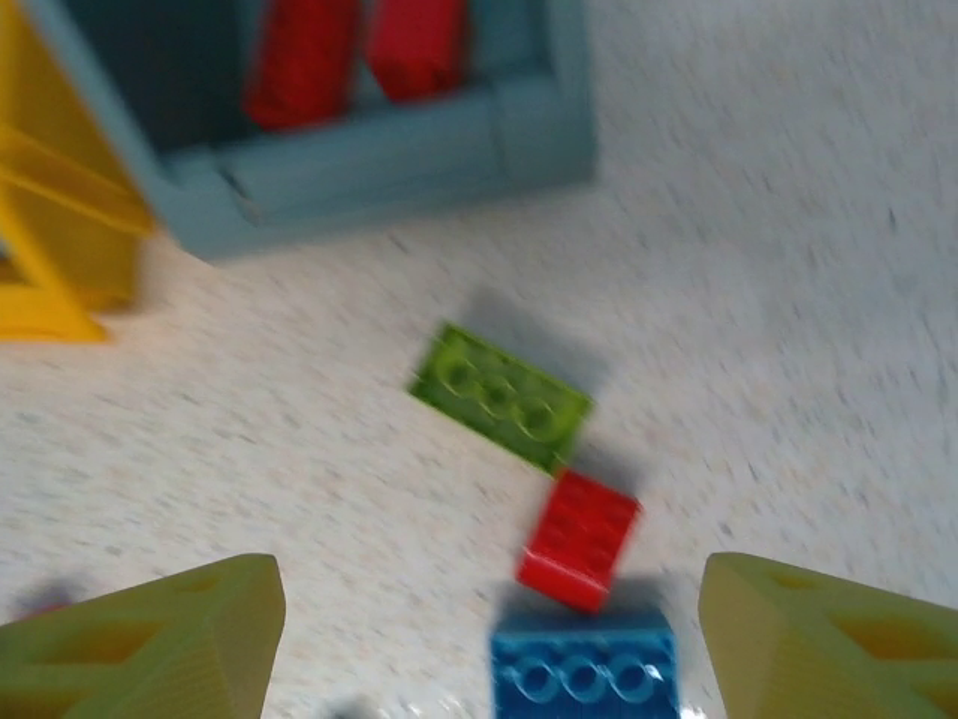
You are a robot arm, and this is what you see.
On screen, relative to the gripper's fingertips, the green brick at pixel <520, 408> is higher.
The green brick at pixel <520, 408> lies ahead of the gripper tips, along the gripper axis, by 11 cm.
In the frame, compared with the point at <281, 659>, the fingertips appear higher.
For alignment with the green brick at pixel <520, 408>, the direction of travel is right.
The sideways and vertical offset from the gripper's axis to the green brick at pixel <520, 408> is 1 cm to the right and 4 cm down.
